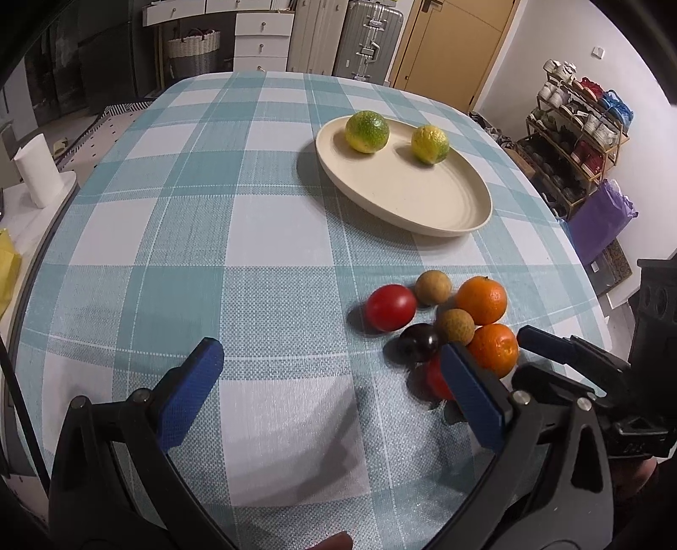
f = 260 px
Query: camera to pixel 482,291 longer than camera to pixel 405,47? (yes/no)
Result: no
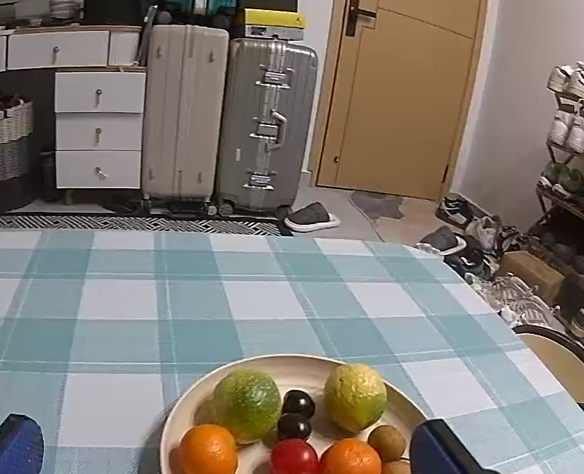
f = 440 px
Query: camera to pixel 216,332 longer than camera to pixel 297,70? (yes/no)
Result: no
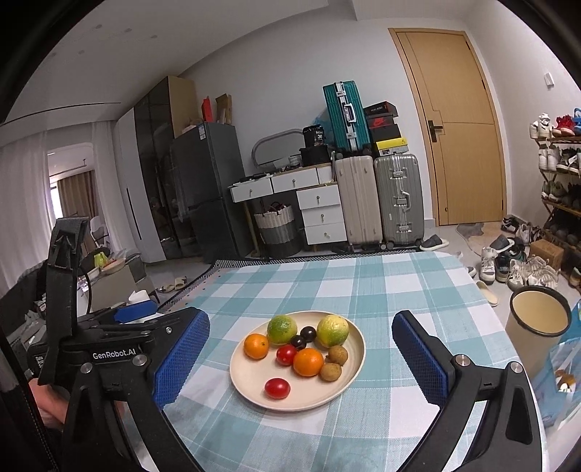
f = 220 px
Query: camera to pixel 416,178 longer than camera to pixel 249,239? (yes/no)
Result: no
